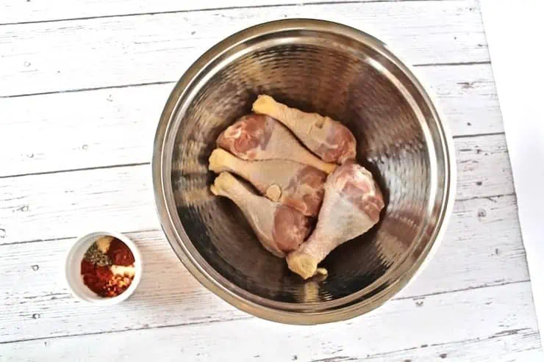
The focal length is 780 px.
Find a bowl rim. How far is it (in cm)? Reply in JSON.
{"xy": [182, 239], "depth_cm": 70.1}
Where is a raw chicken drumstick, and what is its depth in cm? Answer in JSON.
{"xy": [267, 142], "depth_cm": 77.4}
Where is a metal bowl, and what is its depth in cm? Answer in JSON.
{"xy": [329, 92], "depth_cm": 78.0}
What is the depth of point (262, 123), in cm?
77.1
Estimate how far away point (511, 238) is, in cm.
82.7
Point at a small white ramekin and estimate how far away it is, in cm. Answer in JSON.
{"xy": [76, 269], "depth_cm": 77.3}
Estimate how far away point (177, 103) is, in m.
0.707
